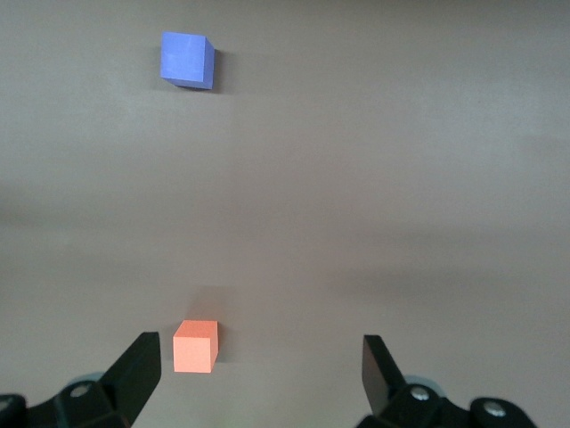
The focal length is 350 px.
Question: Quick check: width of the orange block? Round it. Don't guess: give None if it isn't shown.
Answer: Approx. 0.08 meters.

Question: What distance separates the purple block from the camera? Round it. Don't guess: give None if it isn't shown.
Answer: Approx. 0.47 meters.

